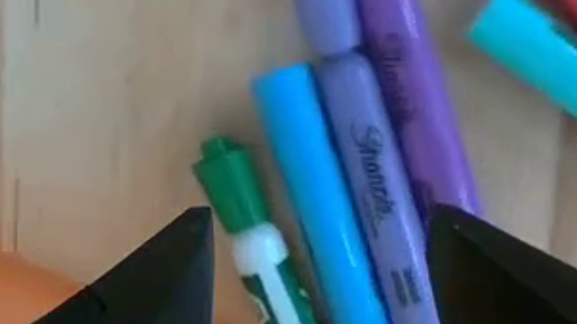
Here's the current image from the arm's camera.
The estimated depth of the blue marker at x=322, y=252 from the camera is 0.18 metres.
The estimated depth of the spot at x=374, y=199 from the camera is 0.18 metres.
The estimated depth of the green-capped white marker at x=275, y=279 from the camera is 0.19 metres.
